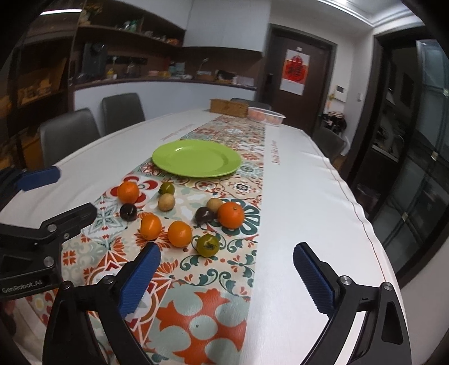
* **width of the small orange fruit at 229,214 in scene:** 4.0 cm
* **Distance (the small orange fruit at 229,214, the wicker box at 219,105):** 105.3 cm
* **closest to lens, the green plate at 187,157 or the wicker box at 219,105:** the green plate
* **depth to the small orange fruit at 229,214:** 24.1 cm
